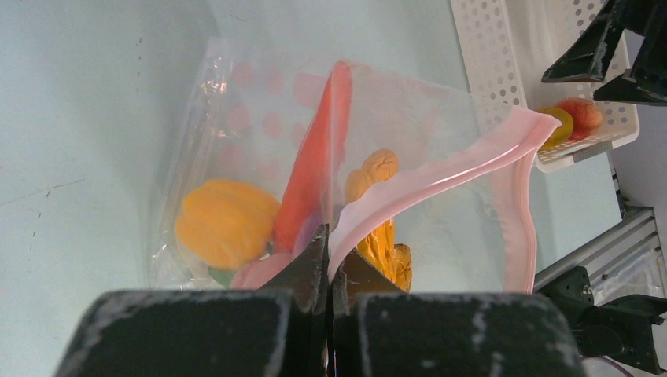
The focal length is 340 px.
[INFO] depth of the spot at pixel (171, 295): 34 mm
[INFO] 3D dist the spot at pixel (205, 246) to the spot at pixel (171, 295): 299 mm
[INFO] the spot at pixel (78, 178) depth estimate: 293 mm
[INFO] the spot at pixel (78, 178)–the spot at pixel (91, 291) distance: 100 mm
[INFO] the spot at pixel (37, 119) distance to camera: 282 mm
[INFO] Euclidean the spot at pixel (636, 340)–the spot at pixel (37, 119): 630 mm
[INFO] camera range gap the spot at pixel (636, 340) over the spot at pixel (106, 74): 68 mm
